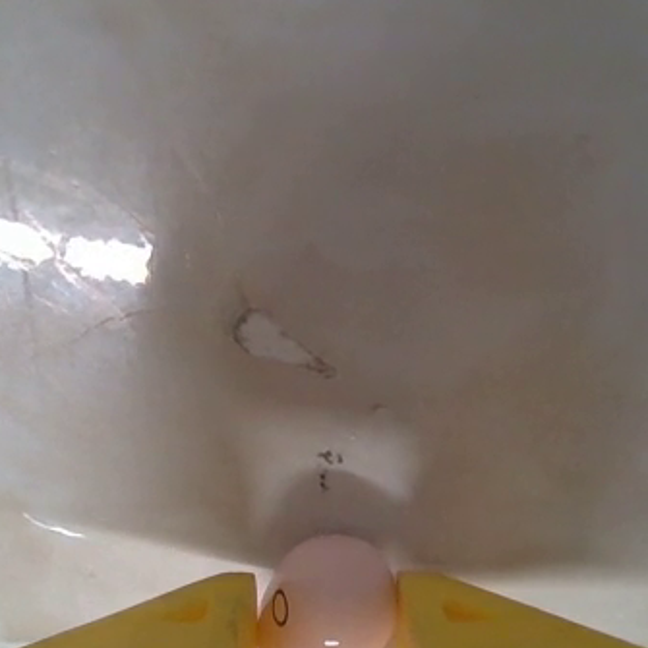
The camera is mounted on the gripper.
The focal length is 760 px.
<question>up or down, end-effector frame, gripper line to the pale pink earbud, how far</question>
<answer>0.5 centimetres up</answer>
